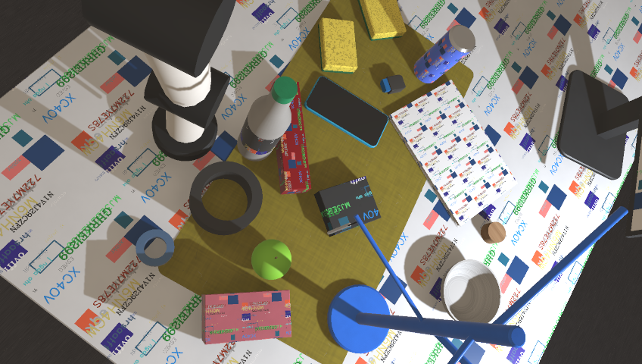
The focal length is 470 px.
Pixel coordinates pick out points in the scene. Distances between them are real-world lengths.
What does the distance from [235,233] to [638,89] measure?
100.9 centimetres

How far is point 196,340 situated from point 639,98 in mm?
960

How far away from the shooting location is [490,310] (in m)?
0.820

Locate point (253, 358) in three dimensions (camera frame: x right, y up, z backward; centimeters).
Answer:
(-10.3, -26.9, -71.2)

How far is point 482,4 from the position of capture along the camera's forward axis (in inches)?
40.11

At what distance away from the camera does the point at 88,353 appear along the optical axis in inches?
52.62

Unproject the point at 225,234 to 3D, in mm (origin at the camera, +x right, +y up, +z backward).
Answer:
(-150, -83, -732)

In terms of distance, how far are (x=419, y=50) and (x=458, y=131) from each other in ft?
0.600

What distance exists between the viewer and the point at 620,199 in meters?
2.080

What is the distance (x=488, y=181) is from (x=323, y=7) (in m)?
0.462

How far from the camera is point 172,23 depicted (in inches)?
12.14

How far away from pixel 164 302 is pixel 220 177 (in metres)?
0.208

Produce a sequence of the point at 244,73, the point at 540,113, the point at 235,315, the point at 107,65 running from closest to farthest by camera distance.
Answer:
1. the point at 235,315
2. the point at 107,65
3. the point at 244,73
4. the point at 540,113

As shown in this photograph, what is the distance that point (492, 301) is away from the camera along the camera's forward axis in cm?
82.6

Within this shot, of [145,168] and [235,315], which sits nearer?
[235,315]

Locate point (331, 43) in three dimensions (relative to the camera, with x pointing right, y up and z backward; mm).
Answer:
(20, 252, -850)

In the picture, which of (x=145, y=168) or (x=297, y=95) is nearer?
(x=145, y=168)

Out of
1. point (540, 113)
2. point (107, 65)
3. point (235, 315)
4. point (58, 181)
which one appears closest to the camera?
point (235, 315)

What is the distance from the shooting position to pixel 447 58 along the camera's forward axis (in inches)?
32.60

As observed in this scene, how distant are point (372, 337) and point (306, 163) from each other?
304 millimetres

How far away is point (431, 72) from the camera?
879mm

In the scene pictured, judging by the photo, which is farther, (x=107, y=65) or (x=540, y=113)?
(x=540, y=113)

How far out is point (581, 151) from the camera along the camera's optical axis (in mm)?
994
